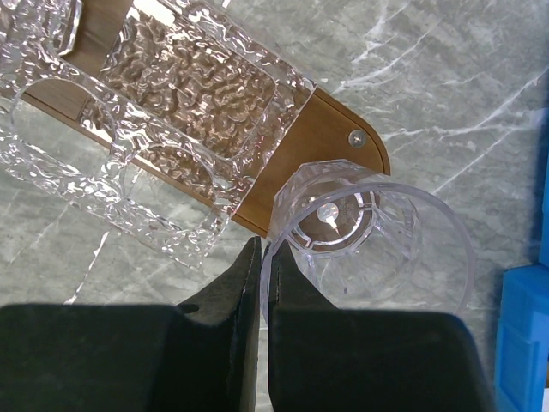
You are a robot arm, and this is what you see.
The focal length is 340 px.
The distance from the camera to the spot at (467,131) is 24.7 cm.
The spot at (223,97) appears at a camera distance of 20.3 cm.
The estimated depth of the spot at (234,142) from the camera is 21.2 cm.
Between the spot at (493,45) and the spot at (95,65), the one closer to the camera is the spot at (95,65).
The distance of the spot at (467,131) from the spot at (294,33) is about 14.4 cm.
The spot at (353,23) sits 22.1 cm from the camera.
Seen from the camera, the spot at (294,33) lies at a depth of 22.0 cm.
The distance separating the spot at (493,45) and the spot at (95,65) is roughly 25.9 cm.
